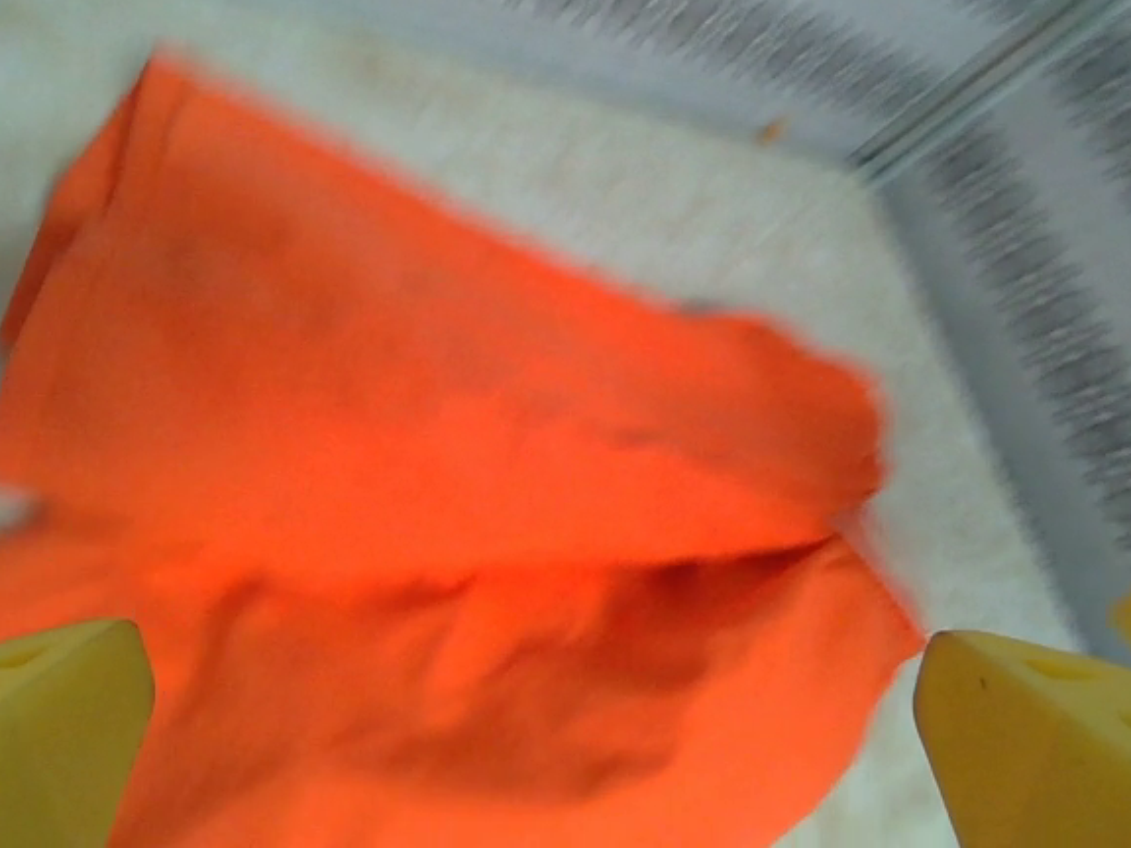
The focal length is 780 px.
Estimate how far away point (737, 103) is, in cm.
71.9
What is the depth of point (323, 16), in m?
0.49
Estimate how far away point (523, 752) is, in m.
0.30
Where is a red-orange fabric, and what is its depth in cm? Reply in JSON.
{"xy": [464, 529], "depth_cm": 35.9}
